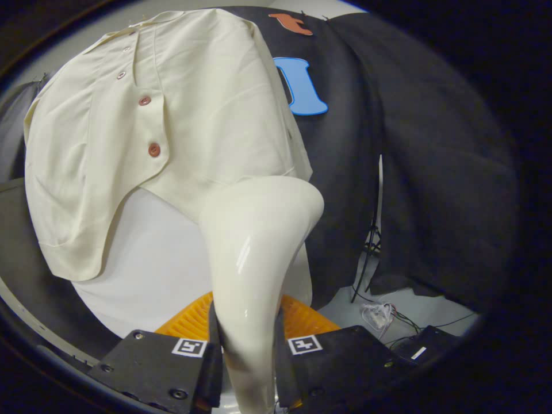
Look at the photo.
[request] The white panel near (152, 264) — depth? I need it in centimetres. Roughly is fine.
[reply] Approx. 17 centimetres.
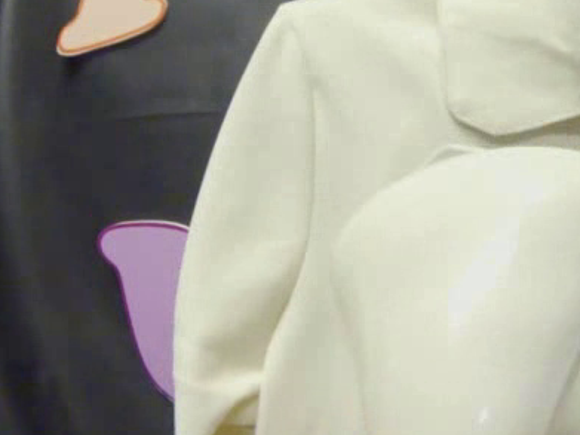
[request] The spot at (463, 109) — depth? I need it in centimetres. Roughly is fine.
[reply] Approx. 17 centimetres.
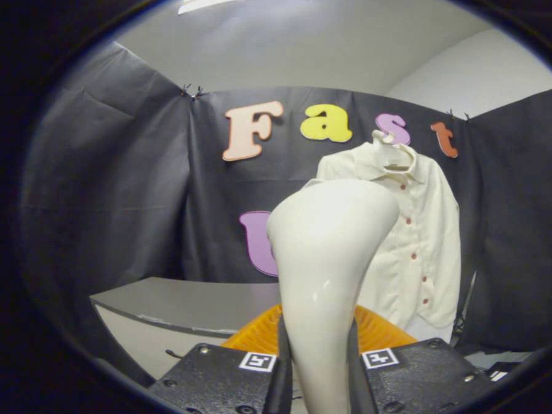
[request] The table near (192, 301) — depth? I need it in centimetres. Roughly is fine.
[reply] Approx. 36 centimetres.
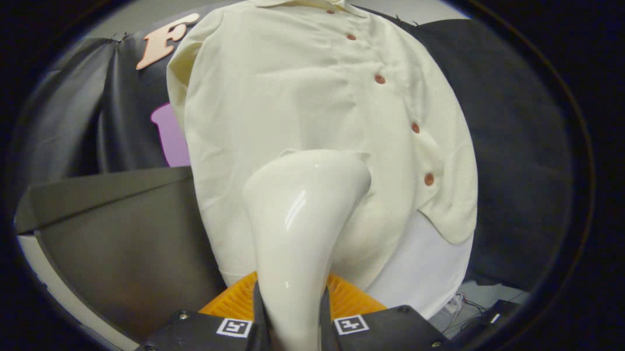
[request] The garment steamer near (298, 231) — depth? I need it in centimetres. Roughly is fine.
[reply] Approx. 10 centimetres.
